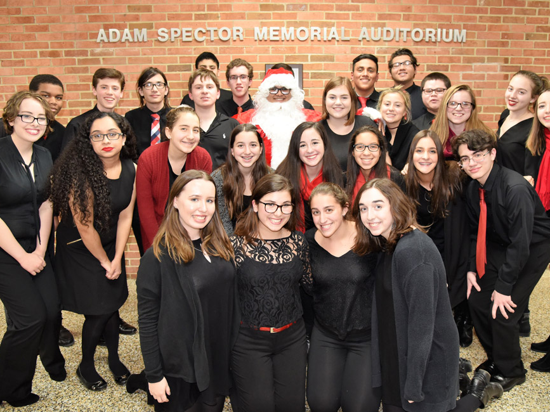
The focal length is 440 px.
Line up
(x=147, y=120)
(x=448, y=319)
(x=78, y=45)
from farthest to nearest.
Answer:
(x=78, y=45), (x=147, y=120), (x=448, y=319)

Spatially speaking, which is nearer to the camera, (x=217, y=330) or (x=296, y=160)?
(x=217, y=330)

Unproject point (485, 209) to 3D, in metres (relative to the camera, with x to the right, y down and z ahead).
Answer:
(1.44, 0.02, 2.93)

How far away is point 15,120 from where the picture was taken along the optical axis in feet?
9.47

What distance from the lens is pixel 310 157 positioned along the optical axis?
3.19 meters

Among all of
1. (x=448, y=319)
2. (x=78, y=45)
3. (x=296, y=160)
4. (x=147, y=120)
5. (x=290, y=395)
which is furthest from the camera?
(x=78, y=45)

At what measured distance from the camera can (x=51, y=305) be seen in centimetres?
304

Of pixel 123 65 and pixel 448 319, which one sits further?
pixel 123 65

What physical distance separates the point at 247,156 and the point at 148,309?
50.4 inches

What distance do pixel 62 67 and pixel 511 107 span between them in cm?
471

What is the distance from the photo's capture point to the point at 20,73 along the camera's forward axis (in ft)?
16.7

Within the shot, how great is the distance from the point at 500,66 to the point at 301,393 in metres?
4.45

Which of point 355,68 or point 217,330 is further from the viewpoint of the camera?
point 355,68

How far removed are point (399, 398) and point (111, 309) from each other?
6.51 ft

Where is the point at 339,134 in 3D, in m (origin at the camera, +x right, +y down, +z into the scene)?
(0.53, -0.59, 3.60)

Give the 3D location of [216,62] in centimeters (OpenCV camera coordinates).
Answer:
(-62, -152, 468)

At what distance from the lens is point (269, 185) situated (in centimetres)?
261

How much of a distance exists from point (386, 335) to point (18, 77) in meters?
4.94

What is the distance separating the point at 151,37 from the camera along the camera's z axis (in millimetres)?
4991

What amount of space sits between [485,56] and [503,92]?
1.58ft

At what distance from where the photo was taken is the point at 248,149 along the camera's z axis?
3.12 m

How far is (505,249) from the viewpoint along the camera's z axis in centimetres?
297

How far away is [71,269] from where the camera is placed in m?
3.02
